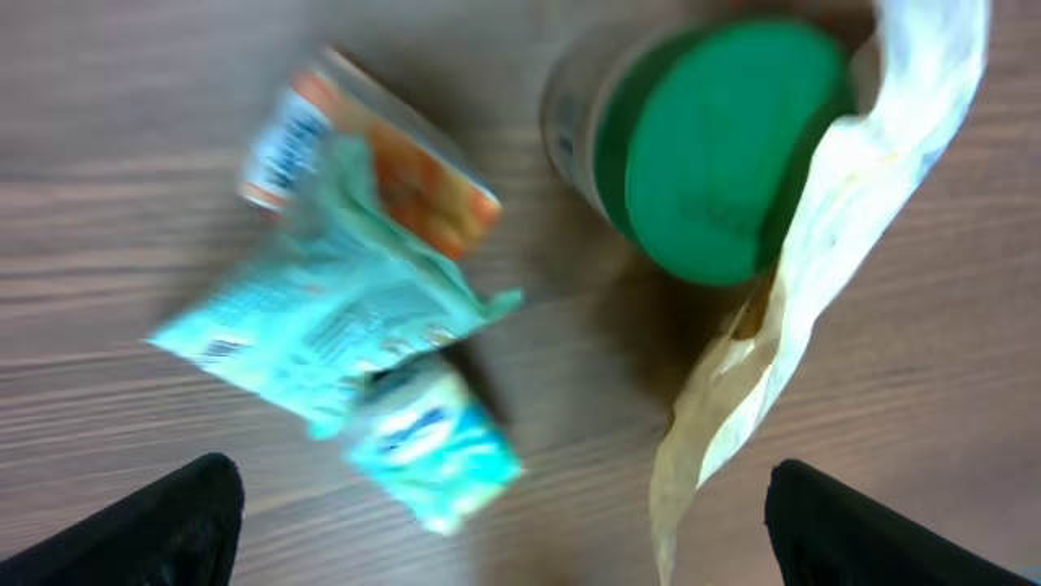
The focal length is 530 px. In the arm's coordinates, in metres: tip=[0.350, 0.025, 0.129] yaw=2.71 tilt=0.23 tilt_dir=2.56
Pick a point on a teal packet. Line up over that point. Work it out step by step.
Teal packet: pixel (428, 446)
Going straight down, the gripper lands at: (457, 289)
Error right in the picture ≈ -0.014 m
Error up in the picture ≈ -0.085 m
Picture right, in the arm's axes = (cos(yaw), sin(yaw)) = (cos(2.71), sin(2.71)) = (-0.908, 0.418)
Picture up, in the arm's axes = (-sin(yaw), cos(yaw)) = (-0.418, -0.908)
Move = error right × picture right + error up × picture up = -0.014 × (-0.908, 0.418) + (-0.085) × (-0.418, -0.908) = (0.048, 0.071) m
New position = tip + move = (0.350, 0.025) + (0.048, 0.071) = (0.398, 0.096) m
Length of the move = √(0.048² + 0.071²) = 0.086 m
Lined up before moving (within 0.02 m)? 0.086 ≥ 0.02, so no
